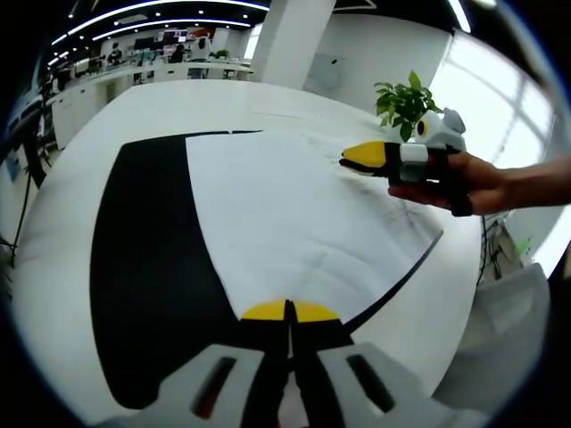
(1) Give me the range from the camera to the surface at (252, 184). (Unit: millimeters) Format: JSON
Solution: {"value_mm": 199}
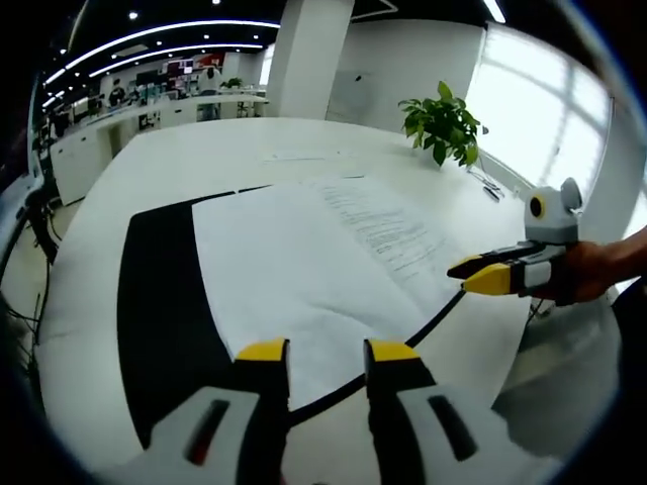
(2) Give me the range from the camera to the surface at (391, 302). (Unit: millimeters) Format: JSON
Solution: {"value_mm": 206}
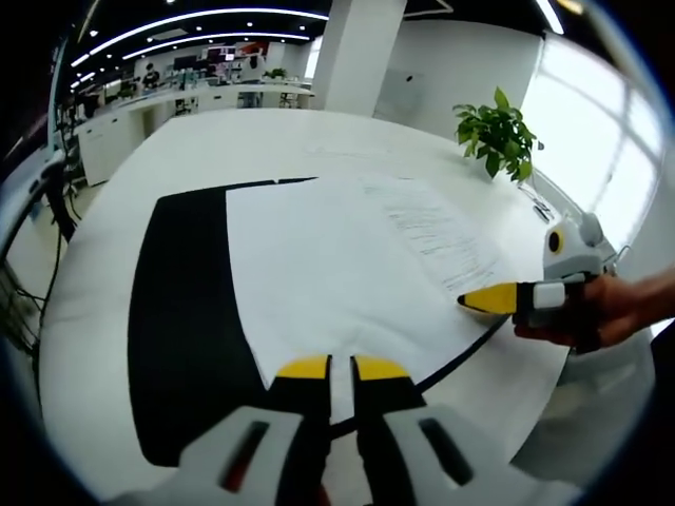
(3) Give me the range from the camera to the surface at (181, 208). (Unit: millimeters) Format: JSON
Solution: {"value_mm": 231}
